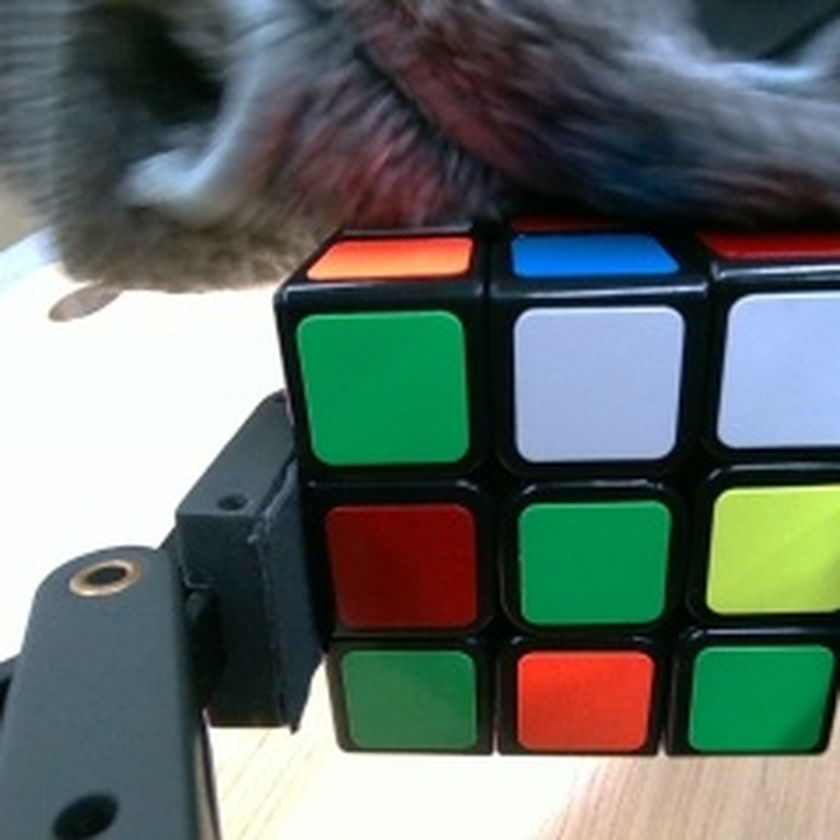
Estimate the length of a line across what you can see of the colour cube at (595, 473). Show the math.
Actual size ≈ 6.3 cm
Endpoints: (591, 750), (599, 222)
Apparent size = √((599 − 591)² + (750 − 222)²) = 528 px
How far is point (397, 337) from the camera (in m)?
0.075
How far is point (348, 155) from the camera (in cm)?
8.4
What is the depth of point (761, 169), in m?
0.077
